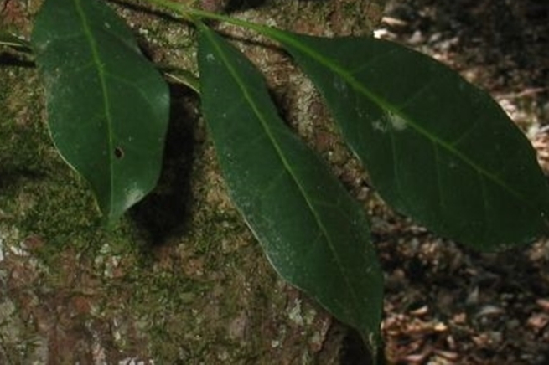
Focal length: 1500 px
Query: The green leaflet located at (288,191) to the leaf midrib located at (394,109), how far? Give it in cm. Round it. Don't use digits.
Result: Four centimetres.
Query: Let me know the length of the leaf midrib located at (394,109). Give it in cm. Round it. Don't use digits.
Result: Nine centimetres.
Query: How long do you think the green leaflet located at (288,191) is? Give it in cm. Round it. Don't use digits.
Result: Ten centimetres.
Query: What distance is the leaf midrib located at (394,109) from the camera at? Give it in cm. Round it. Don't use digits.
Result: Forty-five centimetres.
